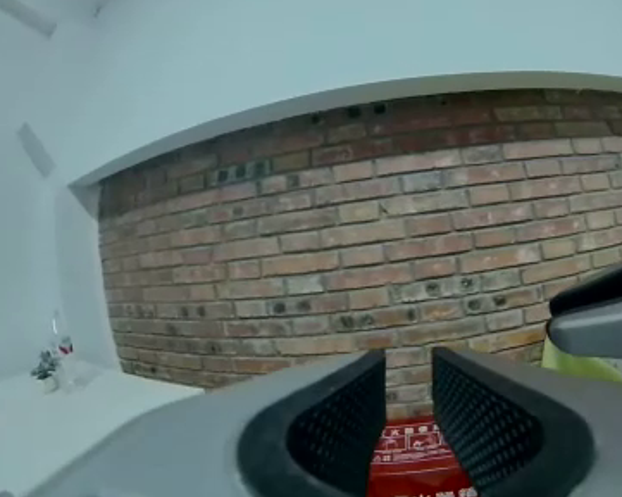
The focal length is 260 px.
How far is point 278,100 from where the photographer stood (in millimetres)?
599

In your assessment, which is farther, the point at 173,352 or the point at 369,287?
the point at 173,352

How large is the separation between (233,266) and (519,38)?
1017mm

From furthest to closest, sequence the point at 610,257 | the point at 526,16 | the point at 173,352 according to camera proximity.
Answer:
the point at 173,352 > the point at 610,257 > the point at 526,16

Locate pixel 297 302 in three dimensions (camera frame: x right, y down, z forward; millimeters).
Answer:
(-41, 153, 756)

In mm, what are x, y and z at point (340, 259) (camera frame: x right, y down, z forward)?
(77, 31, 707)

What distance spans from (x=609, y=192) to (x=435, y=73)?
63.6 cm

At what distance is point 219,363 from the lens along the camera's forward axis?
2.836ft

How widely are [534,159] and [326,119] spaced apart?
0.61m

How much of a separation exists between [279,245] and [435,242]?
16.96 inches

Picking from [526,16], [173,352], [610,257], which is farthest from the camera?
[173,352]

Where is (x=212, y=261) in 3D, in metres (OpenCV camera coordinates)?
(-0.309, 0.042, 0.851)

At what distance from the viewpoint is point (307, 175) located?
0.73 metres

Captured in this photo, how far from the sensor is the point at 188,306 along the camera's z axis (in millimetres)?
895

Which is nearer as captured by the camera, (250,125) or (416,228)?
(416,228)

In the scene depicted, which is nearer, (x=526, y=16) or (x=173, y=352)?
(x=526, y=16)

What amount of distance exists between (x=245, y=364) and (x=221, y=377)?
119mm

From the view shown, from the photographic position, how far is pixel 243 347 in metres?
0.83

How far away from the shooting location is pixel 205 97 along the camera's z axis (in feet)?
2.21

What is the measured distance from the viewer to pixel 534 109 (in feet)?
1.61

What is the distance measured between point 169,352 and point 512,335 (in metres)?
1.13

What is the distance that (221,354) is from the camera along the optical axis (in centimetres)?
85.9

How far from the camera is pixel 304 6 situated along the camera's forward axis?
0.57 m
